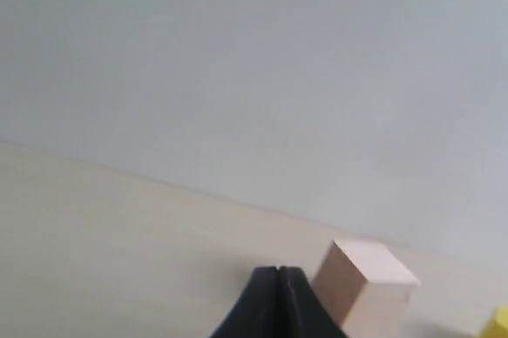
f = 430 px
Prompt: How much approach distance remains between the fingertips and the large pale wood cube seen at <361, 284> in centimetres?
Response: 29.7

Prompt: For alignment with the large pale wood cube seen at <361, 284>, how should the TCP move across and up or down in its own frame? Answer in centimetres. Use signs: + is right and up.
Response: (+8.9, -19.3)

